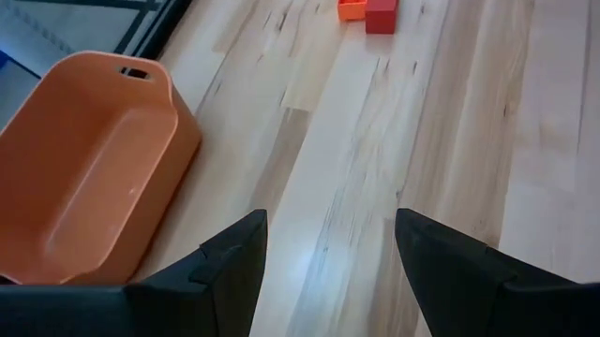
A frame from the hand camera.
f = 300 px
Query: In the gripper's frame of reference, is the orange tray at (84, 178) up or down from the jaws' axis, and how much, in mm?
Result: down 62
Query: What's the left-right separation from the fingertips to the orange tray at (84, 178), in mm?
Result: left 245
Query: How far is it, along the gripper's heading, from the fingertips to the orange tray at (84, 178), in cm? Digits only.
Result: 20.3
